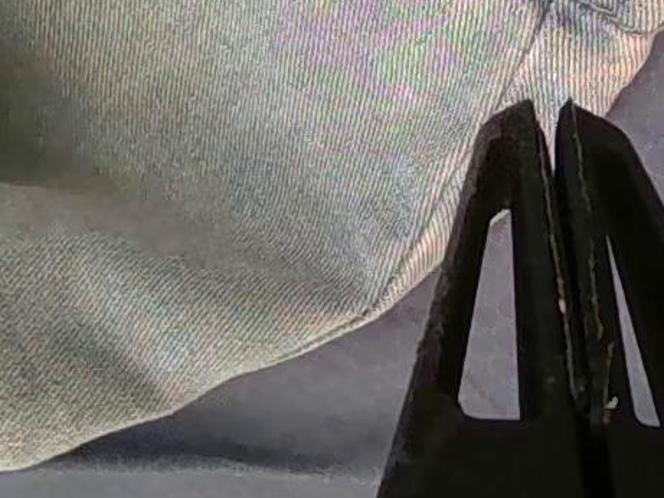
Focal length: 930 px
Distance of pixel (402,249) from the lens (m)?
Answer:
0.207 m
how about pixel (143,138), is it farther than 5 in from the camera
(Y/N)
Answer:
Y
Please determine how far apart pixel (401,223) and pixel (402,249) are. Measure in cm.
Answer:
0.6 cm
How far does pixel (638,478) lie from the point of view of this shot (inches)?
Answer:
3.0 in
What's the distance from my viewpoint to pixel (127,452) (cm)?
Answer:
27.0 cm
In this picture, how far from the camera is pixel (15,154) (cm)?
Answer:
24.1 cm
